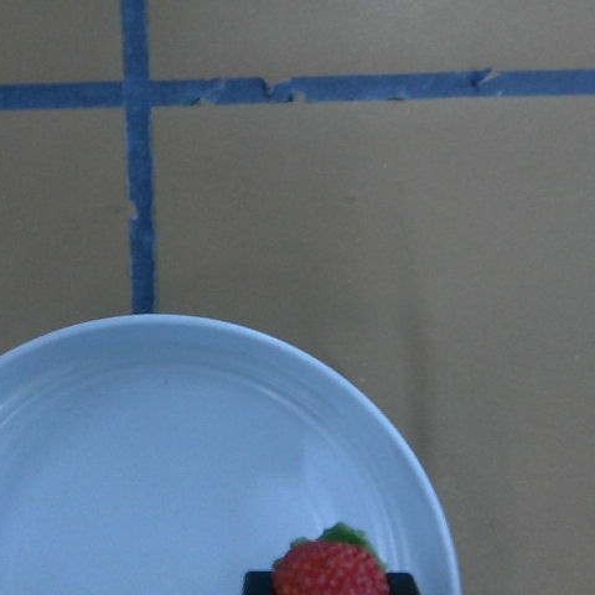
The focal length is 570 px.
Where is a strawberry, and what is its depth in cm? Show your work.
Position in the image: (335, 564)
Opposite edges: (282, 559), (377, 559)
Span in the image = 377 - 282 = 95 px
Physical span ≈ 2.4 cm
Distance = focal length * physical span / span in the image = 570 * 2.4 / 95 = 14.4 cm
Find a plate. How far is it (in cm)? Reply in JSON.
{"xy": [143, 453], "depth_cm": 21.4}
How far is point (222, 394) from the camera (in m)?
0.213
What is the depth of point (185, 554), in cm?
21.4
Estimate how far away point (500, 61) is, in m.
0.220
